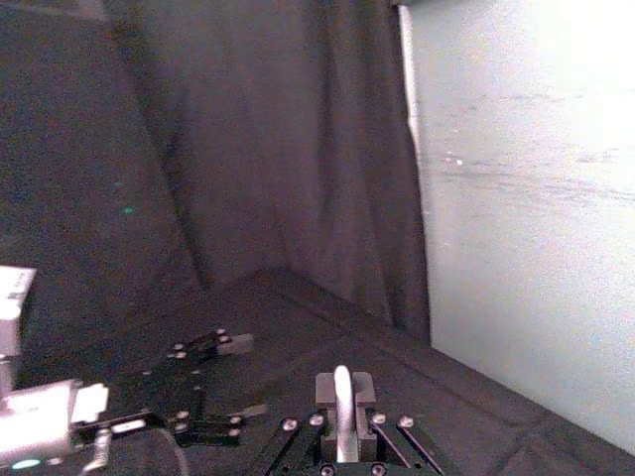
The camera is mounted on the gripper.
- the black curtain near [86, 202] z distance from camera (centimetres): 64.9
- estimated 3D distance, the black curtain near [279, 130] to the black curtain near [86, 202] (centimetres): 36.3
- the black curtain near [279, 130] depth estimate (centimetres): 75.7
